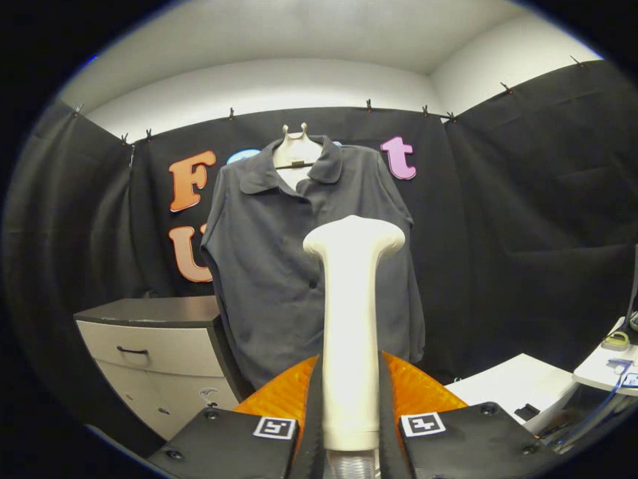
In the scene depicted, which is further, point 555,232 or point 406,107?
point 406,107

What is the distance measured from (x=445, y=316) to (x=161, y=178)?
1.822m

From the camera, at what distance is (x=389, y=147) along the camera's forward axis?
3.848 feet

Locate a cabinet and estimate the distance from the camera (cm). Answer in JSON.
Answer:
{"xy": [160, 355], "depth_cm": 42.2}

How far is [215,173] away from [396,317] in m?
1.150

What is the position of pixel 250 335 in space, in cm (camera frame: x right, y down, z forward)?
(-14.7, 22.1, 44.8)

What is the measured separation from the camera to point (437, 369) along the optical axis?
1106 millimetres

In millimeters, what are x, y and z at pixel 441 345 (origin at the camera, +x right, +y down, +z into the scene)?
(681, 686, 1119)

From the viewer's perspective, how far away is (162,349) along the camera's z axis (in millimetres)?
423

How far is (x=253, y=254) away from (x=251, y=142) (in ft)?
3.167

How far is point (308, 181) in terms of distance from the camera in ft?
1.656

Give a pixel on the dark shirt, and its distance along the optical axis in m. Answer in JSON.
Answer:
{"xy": [271, 274], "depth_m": 0.475}

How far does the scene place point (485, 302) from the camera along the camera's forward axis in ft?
3.321

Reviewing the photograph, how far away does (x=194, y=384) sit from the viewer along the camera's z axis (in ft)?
1.413

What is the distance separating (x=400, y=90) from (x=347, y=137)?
2.859ft

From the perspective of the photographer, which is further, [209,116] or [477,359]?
[209,116]

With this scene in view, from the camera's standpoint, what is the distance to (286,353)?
0.443 meters

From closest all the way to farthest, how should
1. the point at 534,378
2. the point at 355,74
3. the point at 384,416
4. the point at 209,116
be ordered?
the point at 384,416
the point at 534,378
the point at 209,116
the point at 355,74

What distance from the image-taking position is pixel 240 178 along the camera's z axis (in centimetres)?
51.5

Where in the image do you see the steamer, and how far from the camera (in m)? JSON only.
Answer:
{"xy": [352, 325], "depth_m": 0.122}
